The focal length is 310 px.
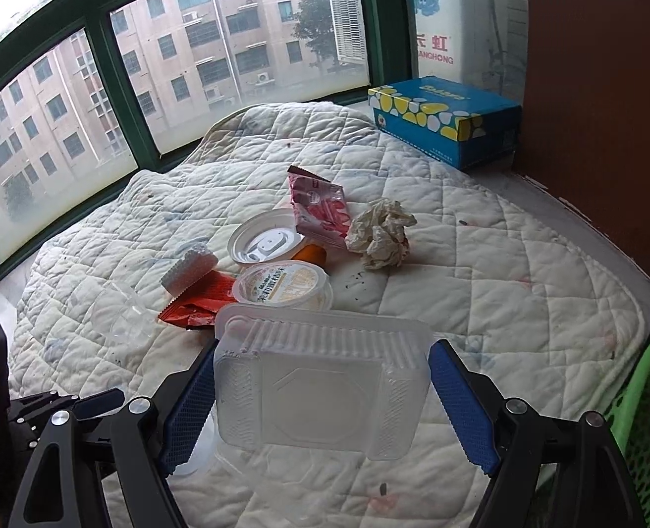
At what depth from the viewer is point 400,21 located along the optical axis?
1.812 ft

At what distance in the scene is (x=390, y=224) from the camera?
0.879 ft

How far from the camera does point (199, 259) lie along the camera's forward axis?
279mm

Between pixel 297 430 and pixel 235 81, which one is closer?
pixel 297 430

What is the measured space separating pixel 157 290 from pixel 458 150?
16.61 inches

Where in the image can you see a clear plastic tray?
(320,388)

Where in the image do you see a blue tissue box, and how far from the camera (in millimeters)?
(444, 118), 349 millimeters

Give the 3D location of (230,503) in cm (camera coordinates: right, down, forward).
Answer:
(-6.8, 17.2, 16.1)

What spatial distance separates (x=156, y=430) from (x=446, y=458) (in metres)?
0.18

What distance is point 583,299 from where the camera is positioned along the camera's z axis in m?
0.21

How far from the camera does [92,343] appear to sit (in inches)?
11.09

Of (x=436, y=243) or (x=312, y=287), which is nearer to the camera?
(x=312, y=287)

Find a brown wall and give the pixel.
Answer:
(622, 116)

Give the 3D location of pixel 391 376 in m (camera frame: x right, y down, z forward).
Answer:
(0.023, 0.040, 0.101)

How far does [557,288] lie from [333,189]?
272 mm

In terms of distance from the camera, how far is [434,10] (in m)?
0.64

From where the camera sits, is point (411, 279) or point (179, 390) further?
point (411, 279)

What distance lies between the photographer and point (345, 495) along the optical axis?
0.16 m

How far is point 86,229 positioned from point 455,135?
667mm

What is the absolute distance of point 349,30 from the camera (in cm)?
58.5

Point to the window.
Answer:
(177, 66)
